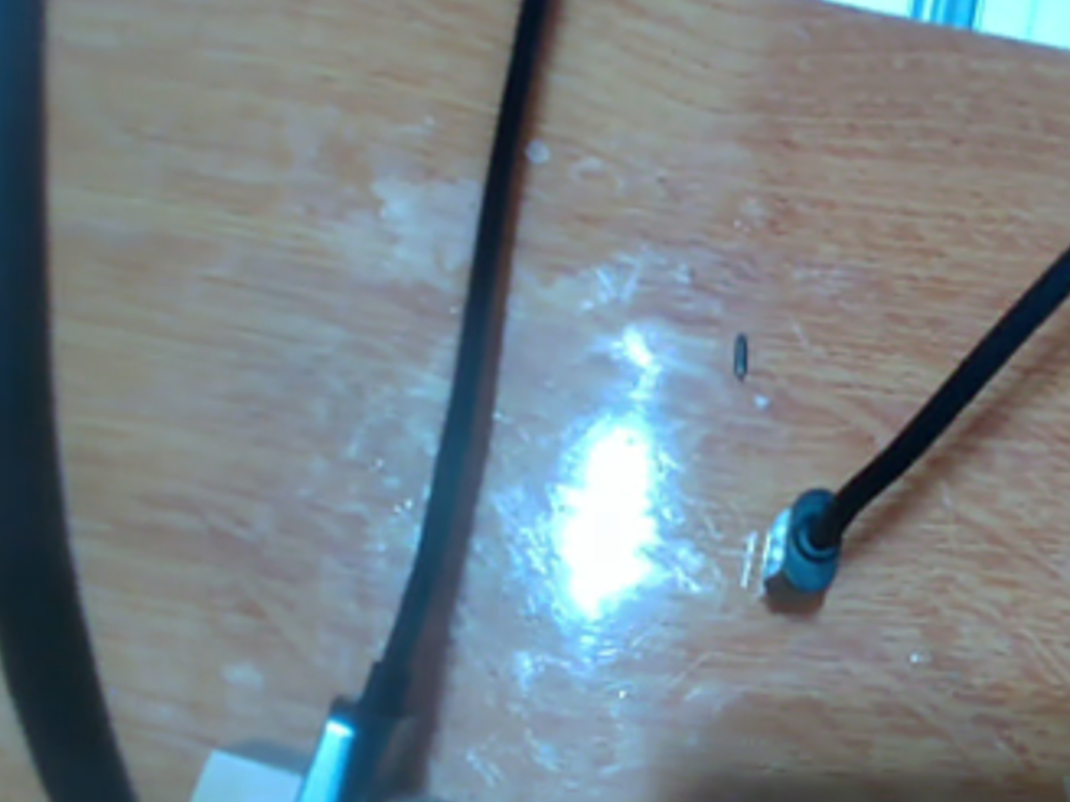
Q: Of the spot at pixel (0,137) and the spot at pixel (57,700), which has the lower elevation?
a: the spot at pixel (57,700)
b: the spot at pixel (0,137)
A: a
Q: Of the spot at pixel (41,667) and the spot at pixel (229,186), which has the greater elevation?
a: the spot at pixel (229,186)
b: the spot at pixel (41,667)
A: b
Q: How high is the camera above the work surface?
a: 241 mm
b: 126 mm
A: a
